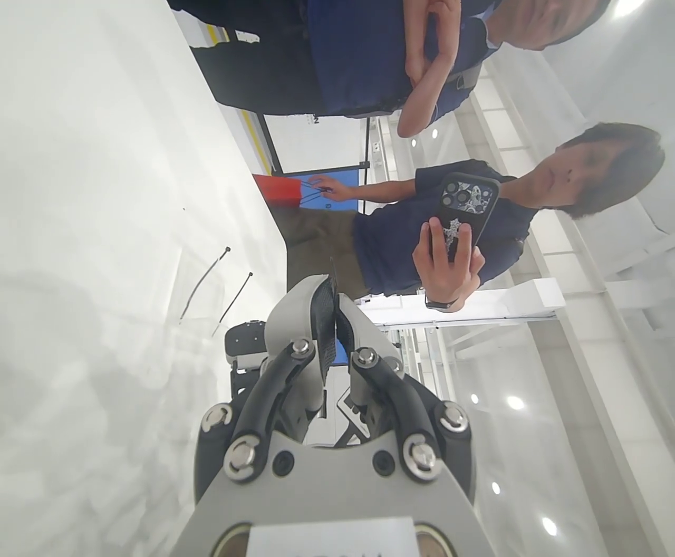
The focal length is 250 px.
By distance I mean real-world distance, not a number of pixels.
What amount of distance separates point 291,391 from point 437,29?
0.808 meters

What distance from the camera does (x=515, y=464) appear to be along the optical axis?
2.851m

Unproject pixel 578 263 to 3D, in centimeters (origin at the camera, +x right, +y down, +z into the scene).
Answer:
(249.0, -23.8, 235.2)

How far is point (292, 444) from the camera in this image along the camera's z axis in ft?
0.205

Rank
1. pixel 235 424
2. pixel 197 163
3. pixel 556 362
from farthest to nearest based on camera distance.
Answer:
pixel 556 362
pixel 197 163
pixel 235 424

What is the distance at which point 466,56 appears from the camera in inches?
23.15

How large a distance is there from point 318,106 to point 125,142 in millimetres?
681

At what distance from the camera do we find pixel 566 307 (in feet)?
7.357

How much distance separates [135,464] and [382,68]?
87.9 cm

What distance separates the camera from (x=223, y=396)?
14.27 inches

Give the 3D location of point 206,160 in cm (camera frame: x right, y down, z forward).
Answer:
(-17.8, -18.4, 35.0)

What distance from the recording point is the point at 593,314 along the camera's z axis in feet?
7.149

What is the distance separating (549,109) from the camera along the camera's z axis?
2479mm

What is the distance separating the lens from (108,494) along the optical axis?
171mm

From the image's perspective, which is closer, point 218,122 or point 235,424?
point 235,424

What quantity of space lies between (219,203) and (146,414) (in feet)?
0.980

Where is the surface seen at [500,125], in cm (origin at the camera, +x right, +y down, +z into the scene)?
(217.5, -206.2, 302.1)

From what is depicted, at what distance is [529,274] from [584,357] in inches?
43.06

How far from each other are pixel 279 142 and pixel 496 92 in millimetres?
3142

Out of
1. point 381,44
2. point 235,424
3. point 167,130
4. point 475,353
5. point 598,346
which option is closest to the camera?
point 235,424

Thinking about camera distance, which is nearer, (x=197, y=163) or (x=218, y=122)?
(x=197, y=163)

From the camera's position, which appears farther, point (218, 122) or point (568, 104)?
point (568, 104)

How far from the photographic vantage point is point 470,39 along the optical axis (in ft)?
1.837
